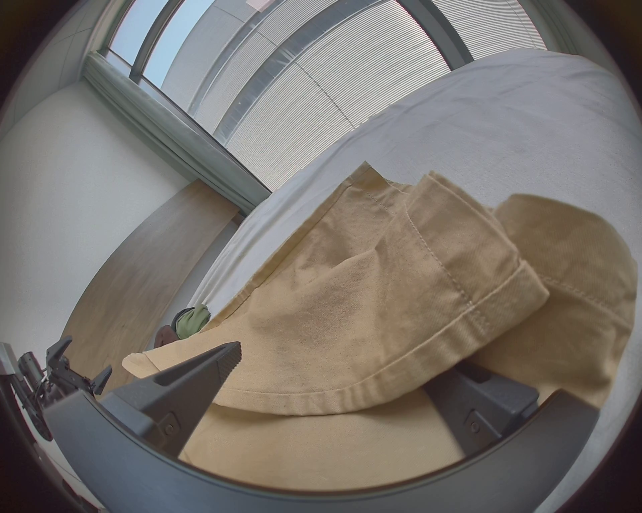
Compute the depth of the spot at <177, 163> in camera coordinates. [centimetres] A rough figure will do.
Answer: 91 centimetres
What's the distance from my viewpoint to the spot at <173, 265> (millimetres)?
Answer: 734 millimetres
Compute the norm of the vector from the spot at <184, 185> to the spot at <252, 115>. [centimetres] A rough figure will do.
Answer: 69 centimetres
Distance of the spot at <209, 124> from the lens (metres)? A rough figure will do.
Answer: 0.85 metres
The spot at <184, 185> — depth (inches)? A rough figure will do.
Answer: 39 inches
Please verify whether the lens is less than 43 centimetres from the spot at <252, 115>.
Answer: no
